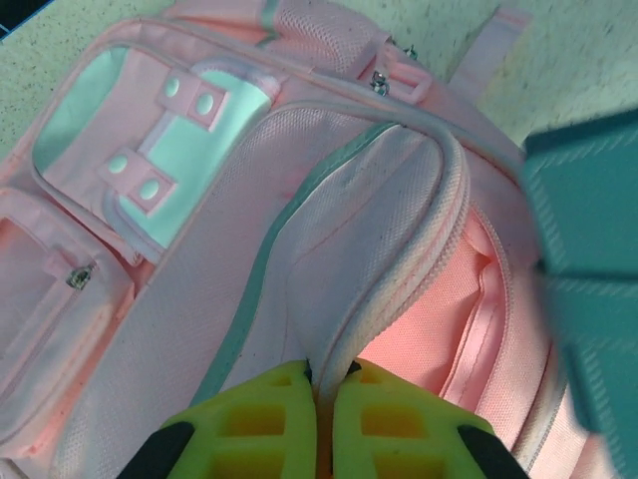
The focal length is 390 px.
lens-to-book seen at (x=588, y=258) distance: 11.0 cm
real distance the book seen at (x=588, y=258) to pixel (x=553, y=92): 23.8 cm
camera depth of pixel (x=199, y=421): 6.4 cm
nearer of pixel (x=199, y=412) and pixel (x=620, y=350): Pixel (x=199, y=412)
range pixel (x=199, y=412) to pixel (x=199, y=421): 0.3 cm
